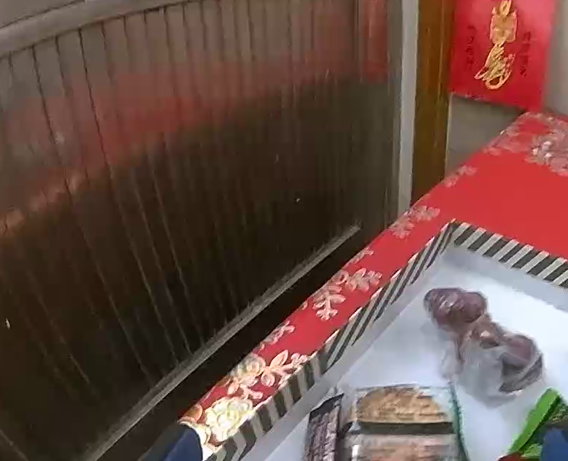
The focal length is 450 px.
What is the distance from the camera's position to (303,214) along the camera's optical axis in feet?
2.13

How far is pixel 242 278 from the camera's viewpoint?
579 millimetres

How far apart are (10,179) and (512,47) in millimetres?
716

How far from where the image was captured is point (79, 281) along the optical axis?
396 millimetres

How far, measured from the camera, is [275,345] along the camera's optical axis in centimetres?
27.2

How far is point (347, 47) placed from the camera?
60.4cm

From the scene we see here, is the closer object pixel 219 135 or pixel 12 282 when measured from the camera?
pixel 12 282

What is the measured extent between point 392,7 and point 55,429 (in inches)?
29.04

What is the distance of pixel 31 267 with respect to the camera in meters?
0.35

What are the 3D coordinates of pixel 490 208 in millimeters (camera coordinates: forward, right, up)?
(380, 186, 25)

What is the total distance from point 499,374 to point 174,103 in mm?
375

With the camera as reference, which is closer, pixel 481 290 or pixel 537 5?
pixel 481 290

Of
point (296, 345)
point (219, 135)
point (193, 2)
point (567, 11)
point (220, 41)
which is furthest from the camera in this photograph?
point (567, 11)

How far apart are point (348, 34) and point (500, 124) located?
1.087 ft

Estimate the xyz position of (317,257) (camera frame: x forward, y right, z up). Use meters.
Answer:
(0.706, 0.053, -0.043)

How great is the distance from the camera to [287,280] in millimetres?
659

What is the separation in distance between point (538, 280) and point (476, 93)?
1.802 feet

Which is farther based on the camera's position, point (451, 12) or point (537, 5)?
point (451, 12)

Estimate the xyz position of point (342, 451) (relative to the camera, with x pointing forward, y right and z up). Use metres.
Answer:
(0.181, 0.024, -0.098)

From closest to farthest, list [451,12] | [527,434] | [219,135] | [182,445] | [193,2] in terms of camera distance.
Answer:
[182,445] < [527,434] < [193,2] < [219,135] < [451,12]

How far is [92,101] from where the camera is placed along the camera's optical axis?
359 millimetres

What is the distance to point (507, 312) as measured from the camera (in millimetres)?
262

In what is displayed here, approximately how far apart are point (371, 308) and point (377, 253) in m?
0.10
